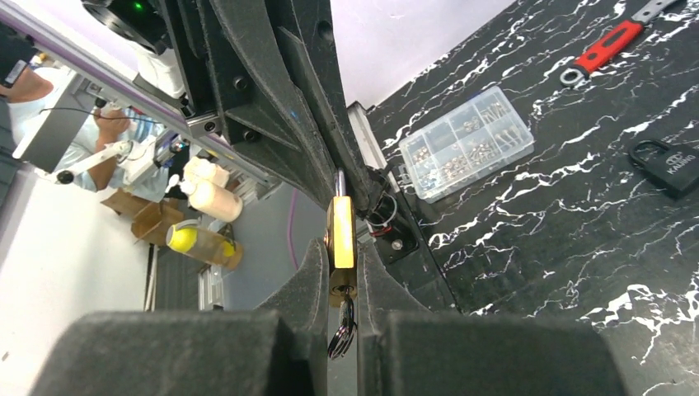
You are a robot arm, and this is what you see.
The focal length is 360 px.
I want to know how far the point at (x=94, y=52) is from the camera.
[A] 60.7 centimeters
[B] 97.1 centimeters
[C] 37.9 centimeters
A
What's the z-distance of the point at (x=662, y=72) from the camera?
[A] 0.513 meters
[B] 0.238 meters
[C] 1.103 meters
A
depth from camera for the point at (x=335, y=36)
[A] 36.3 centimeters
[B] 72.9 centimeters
B
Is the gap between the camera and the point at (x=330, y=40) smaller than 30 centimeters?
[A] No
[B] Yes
B
